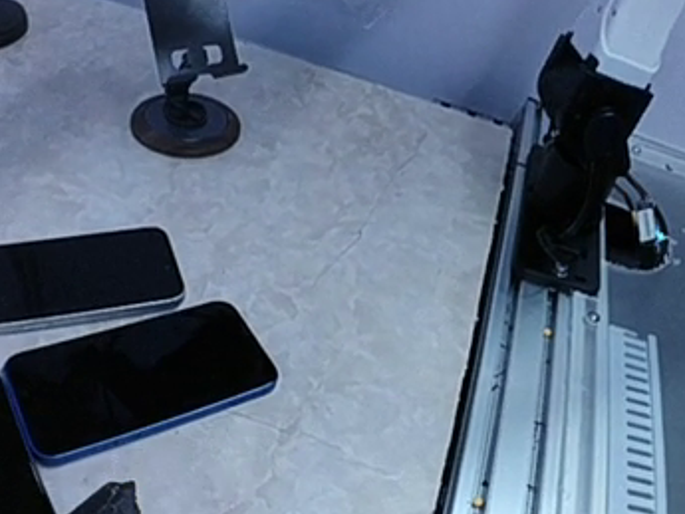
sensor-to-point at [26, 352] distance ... 365 mm.
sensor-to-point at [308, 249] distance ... 493 mm.
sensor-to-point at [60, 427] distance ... 337 mm.
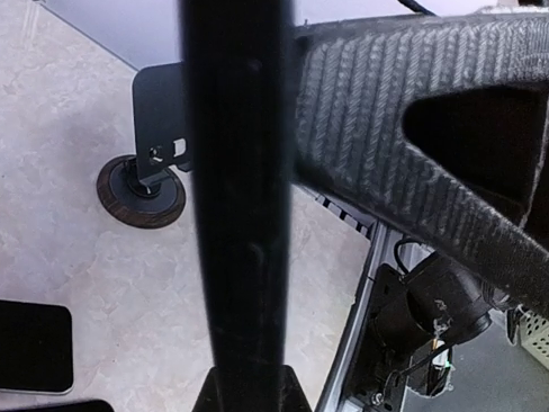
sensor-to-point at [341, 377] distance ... 363 mm.
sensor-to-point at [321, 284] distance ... 432 mm.
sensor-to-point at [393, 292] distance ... 465 mm.
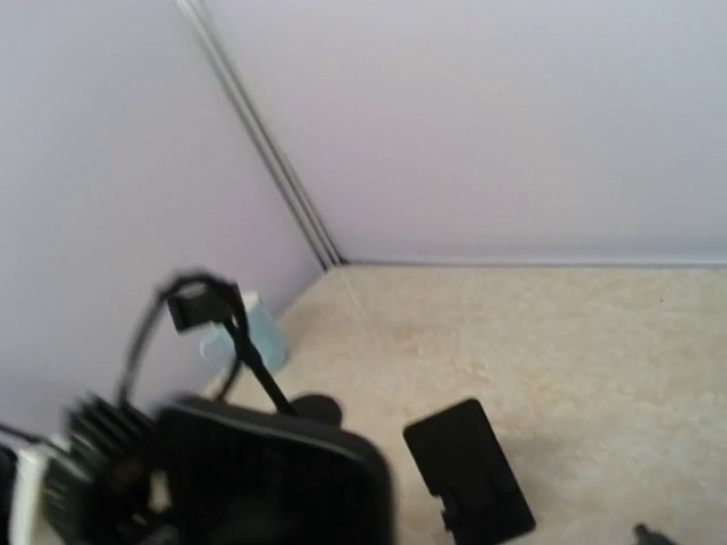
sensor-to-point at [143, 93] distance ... 878 mm.
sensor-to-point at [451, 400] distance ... 638 mm.
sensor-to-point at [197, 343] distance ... 951 mm.
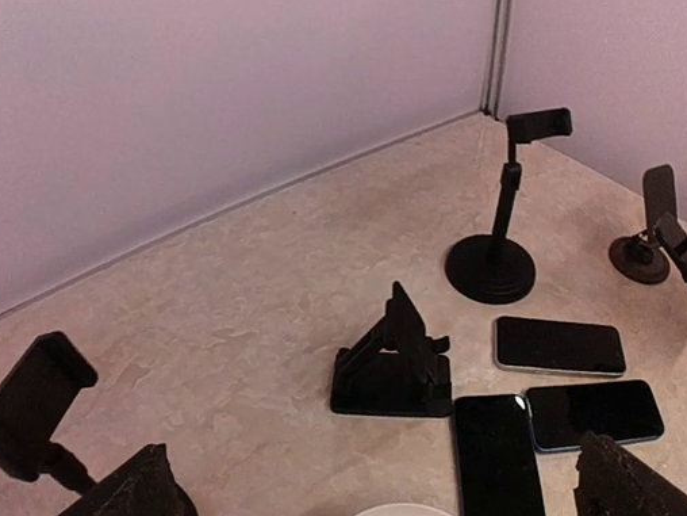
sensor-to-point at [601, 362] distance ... 446 mm.
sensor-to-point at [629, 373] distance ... 442 mm.
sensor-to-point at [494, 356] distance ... 474 mm.
